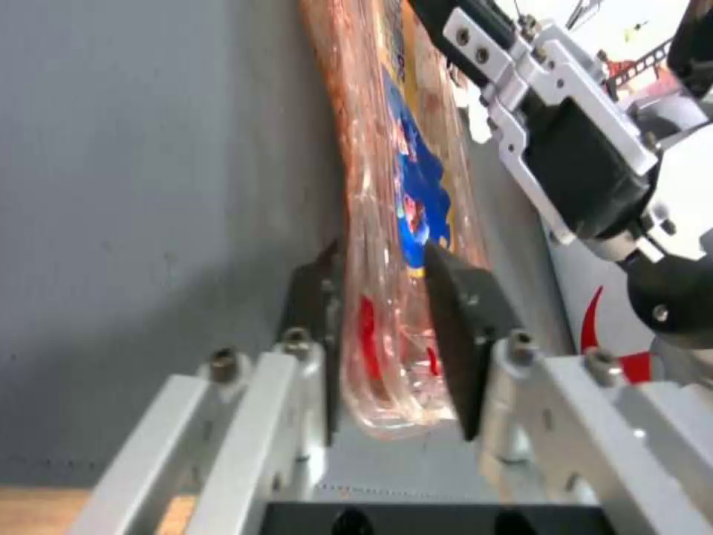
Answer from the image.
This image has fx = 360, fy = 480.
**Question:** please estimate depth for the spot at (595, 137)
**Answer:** Estimated at 0.135 m.

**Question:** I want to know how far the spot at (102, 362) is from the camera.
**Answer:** 0.086 m.

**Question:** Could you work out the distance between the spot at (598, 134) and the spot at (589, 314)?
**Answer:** It comes to 0.286 m.

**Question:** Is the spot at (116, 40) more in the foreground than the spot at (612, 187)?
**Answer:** yes

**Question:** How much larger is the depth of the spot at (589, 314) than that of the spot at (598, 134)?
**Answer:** I'd say 0.234 m.

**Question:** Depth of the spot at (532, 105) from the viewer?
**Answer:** About 0.149 m from the camera.

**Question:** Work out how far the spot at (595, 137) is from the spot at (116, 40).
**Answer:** 0.165 m or so.

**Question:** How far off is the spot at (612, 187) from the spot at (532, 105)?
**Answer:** Around 0.039 m, point to point.

